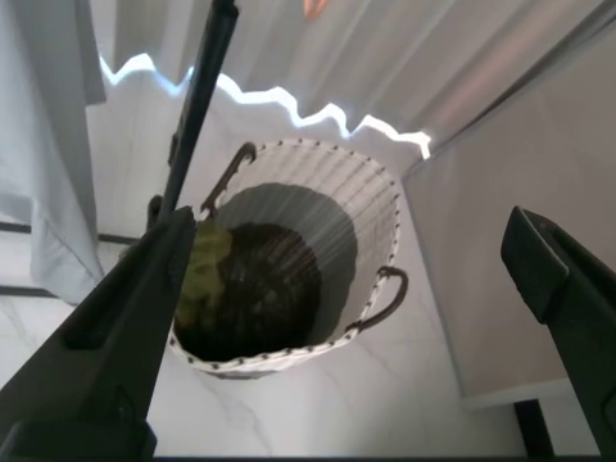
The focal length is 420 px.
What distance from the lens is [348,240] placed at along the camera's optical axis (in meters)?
0.929

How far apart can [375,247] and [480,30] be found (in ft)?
2.706

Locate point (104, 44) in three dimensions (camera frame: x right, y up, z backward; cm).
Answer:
(-55.6, 51.1, -114.4)

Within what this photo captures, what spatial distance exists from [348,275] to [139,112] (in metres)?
0.760

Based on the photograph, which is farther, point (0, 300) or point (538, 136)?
point (538, 136)

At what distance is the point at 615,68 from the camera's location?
984mm

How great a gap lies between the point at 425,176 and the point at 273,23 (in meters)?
0.704

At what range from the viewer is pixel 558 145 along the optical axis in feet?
3.516

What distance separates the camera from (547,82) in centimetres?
113.0

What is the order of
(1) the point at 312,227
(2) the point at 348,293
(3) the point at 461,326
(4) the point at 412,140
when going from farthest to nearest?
(4) the point at 412,140 > (3) the point at 461,326 > (1) the point at 312,227 > (2) the point at 348,293

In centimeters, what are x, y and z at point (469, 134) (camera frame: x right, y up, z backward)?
(52.0, 31.3, -132.7)

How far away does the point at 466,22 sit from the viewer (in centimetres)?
116.6

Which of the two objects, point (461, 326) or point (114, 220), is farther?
point (461, 326)

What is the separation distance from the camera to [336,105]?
145.0 centimetres

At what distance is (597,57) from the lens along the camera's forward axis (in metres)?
1.030

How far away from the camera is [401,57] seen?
1243 millimetres

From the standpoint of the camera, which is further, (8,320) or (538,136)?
(538,136)

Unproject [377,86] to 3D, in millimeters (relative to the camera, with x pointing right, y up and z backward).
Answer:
(228, 469, -1345)

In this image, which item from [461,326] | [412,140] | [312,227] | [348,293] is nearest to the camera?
[348,293]

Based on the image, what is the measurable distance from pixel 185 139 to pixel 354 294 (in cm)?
41.3

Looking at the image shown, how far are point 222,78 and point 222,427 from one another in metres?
0.999

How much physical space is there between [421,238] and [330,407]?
0.663 m

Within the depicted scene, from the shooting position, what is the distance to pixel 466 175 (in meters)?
1.309
